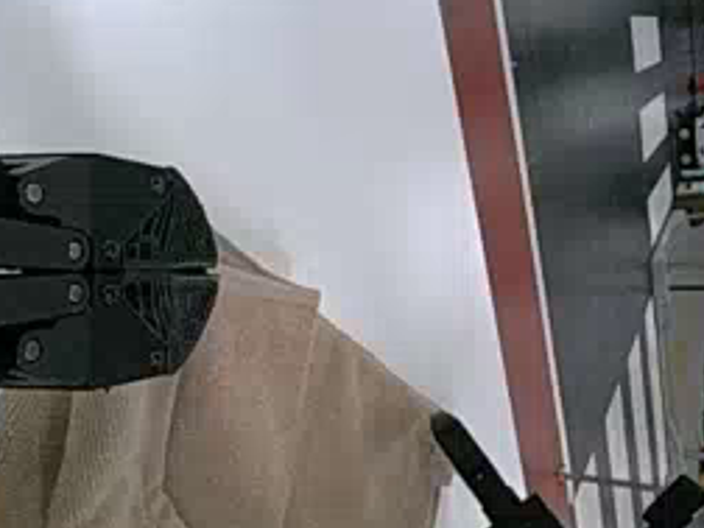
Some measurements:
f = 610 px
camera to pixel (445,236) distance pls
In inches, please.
24.3 inches from the camera.

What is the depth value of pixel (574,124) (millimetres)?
I'd estimate 3925 millimetres.

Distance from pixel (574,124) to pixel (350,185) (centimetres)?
Roughly 384.2 centimetres.

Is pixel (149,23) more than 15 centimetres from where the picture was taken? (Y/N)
Y.

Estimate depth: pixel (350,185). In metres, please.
0.494 metres, roughly.

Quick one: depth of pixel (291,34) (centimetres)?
Around 44.3 centimetres.

